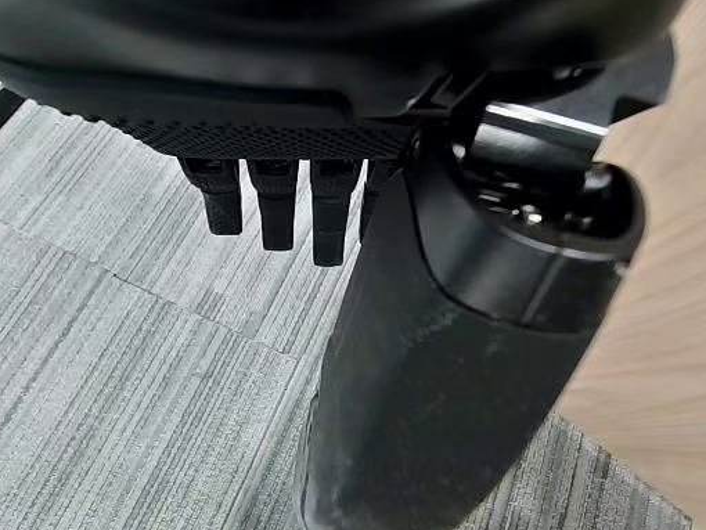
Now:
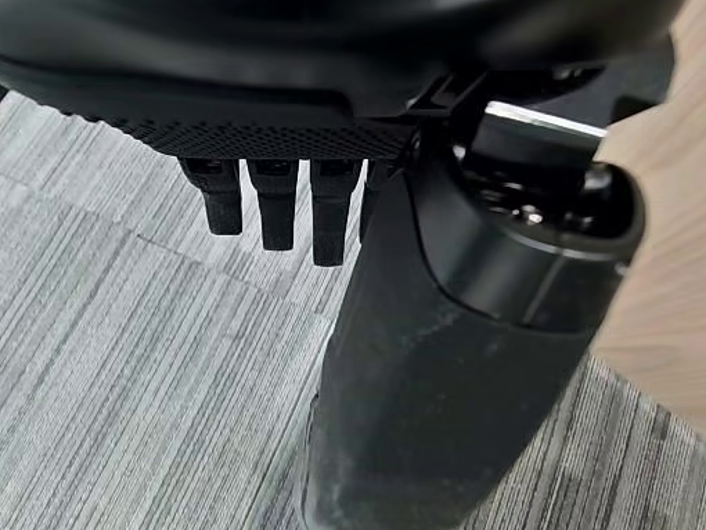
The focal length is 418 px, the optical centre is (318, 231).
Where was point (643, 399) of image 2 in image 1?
[585, 439]
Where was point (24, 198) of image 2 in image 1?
[4, 237]
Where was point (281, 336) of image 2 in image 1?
[249, 376]
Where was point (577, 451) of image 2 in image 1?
[526, 490]
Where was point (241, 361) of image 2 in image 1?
[209, 400]
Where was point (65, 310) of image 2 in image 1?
[37, 348]
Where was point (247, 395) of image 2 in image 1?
[213, 434]
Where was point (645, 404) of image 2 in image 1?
[587, 444]
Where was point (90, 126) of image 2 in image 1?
[74, 169]
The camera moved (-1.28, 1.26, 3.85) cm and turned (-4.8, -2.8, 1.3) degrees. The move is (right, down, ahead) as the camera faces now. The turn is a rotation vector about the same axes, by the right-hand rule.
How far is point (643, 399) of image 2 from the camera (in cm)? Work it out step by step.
Match in image 1: (585, 439)
Lens distortion: small
Without the rotation = (585, 439) rotated by (4.8, 2.8, -1.3) degrees = (608, 397)
Disparity in x = 608 − 643 = -35 px
Pixels from centre = 608 − 318 = 290 px
Depth = (focal length × move right − pixels from centre × move ahead) / disparity = (418 × (-1.28) − 290 × 3.85) / (-35) = (-535.04 − 1116.5) / (-35) = -1651.54 / (-35) = 47.2 cm
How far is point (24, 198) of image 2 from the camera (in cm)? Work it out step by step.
Match in image 1: (4, 237)
Lens distortion: small
Without the rotation = (4, 237) rotated by (4.8, 2.8, -1.3) degrees = (34, 209)
Disparity in y = 209 − 198 = 11 px
Pixels from centre = 209 − 231 = -22 px
Depth = (focal length × move down − pixels from centre × move ahead) / disparity = (418 × 1.26 − (-22) × 3.85) / 11 = (526.68 − (-84.7)) / 11 = 611.38 / 11 = 55.6 cm
